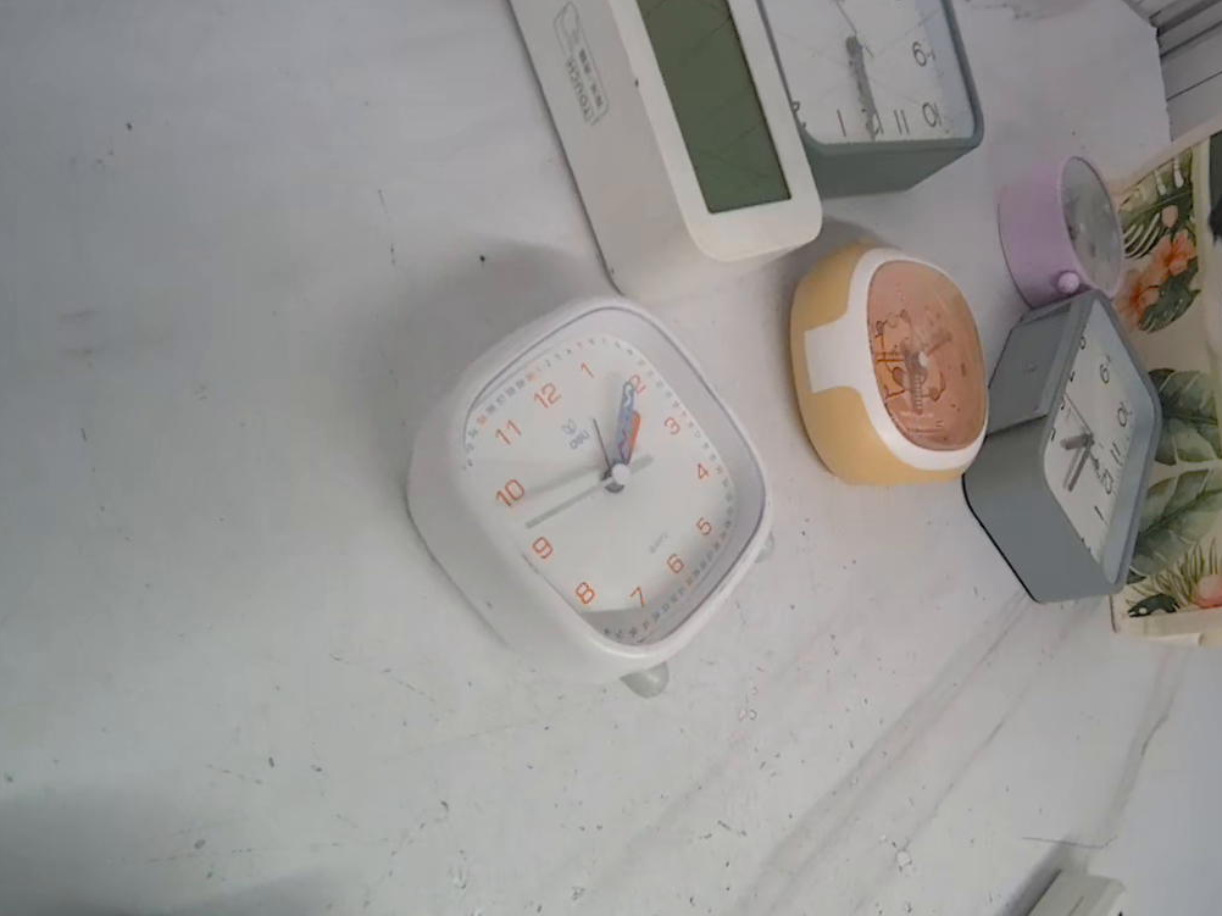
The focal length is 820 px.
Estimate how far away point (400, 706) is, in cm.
22.4
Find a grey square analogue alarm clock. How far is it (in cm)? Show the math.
Location: (1075, 400)
Edge pixels: (1028, 593), (1103, 296)
Apparent size = √((1103 - 1028)² + (593 - 296)²) = 306 px
Real size ≈ 16.0 cm
Distance from the camera = focal length × real size / apparent size = 820 × 16.0 / 306 = 42.9 cm
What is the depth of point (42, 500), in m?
0.179
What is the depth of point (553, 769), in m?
0.250
